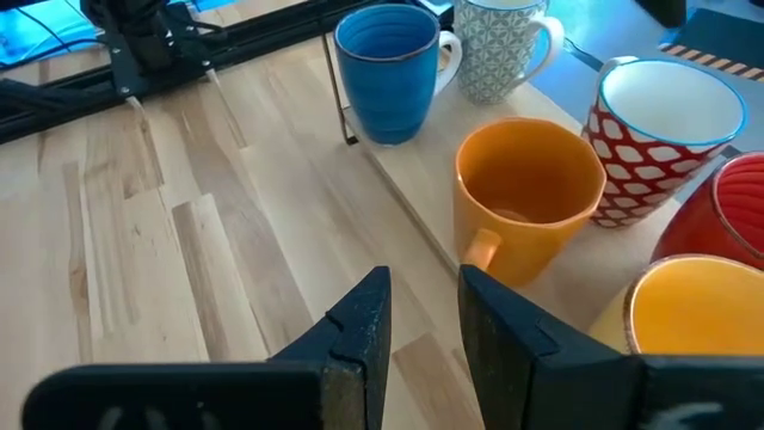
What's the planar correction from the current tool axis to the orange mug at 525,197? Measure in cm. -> Go 9.4 centimeters to the right and 3.6 centimeters down.
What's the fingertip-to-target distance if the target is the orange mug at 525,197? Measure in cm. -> Distance is 21.3 centimeters.
